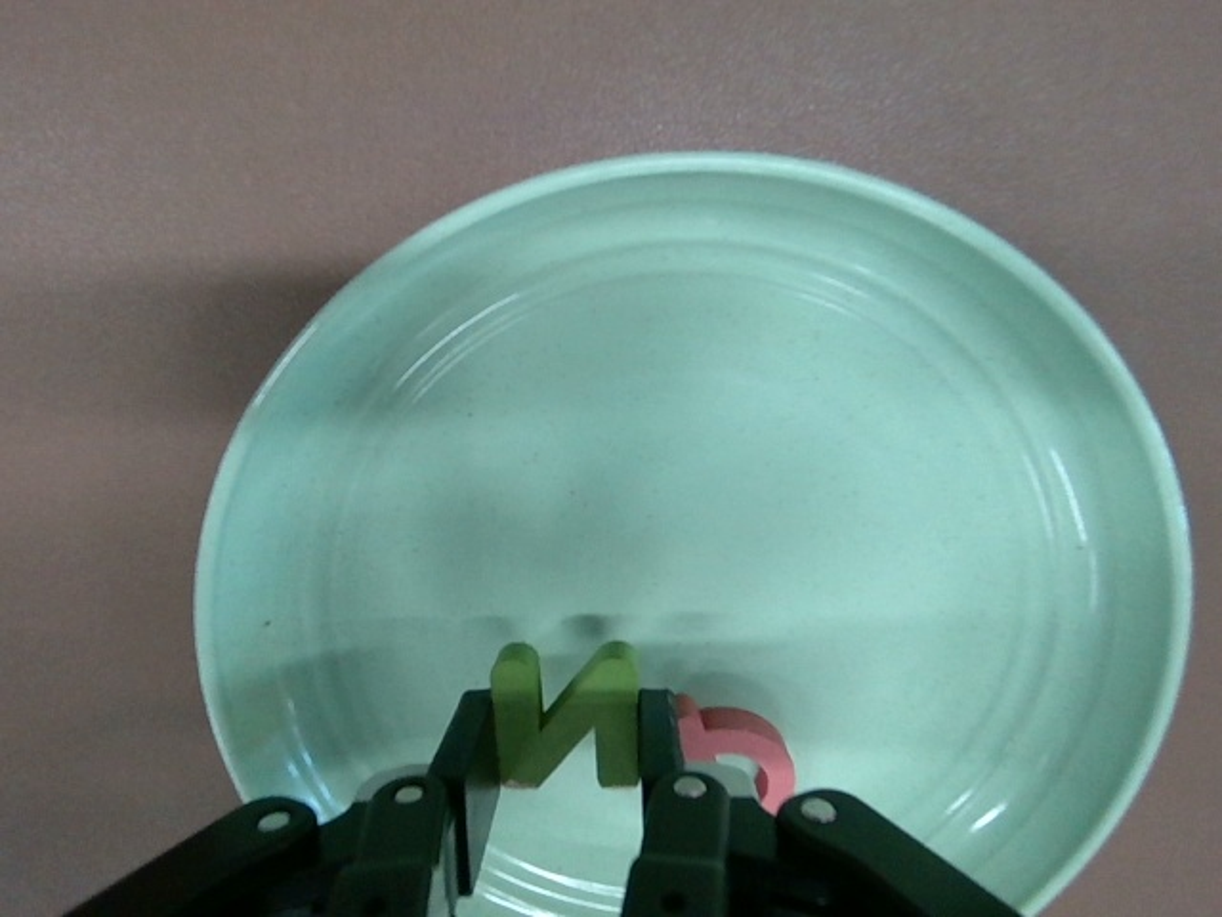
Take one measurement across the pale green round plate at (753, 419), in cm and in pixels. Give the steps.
True size ~ 18.2 cm
Edges: (234, 443), (1188, 572)
Size in pixels = sqrt((1188 - 234)**2 + (572 - 443)**2) = 963 px
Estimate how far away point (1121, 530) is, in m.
0.147
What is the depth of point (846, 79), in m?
0.142
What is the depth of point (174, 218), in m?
0.149
